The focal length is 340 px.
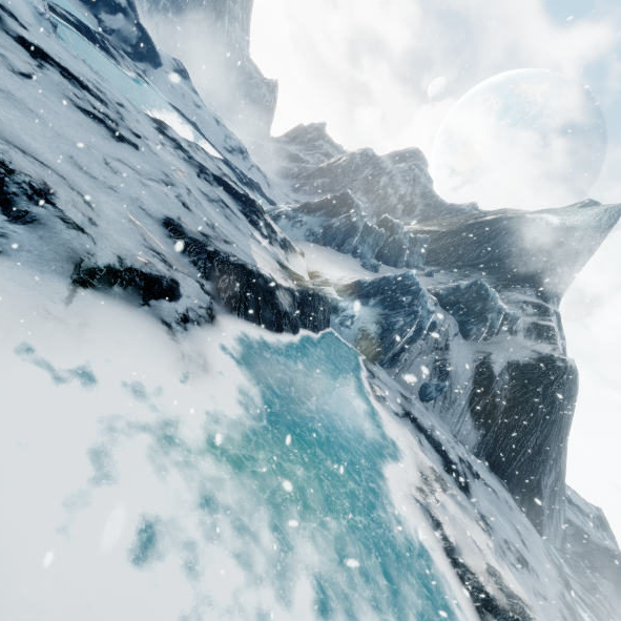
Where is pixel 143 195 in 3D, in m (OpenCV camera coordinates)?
(-5.44, -3.72, 10.99)

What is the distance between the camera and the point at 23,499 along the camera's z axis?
11.3 ft

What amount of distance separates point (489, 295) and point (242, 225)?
2198 cm

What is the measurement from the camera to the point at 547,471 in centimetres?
2541

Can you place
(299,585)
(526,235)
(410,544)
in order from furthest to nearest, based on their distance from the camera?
(526,235) > (410,544) > (299,585)

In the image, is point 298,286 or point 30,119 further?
point 298,286

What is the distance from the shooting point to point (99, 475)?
4192mm

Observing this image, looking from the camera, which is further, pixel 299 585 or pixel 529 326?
pixel 529 326

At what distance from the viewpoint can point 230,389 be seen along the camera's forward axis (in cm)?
756

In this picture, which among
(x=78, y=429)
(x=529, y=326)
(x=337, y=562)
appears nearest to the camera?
(x=78, y=429)

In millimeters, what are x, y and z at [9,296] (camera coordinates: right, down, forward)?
(-4368, -194, 4833)

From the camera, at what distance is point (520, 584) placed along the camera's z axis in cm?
1220

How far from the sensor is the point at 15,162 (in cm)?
655

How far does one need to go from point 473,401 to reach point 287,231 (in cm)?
2071

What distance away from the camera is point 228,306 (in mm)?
10193

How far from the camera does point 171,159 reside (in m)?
17.6

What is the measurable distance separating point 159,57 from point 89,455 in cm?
5645

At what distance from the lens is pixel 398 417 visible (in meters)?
16.3

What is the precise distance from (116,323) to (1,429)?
8.72ft

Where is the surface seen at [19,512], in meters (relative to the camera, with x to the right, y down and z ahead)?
(-2.98, 2.07, 3.34)

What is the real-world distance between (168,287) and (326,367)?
27.8 feet

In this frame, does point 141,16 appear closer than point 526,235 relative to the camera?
No

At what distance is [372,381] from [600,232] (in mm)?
49166
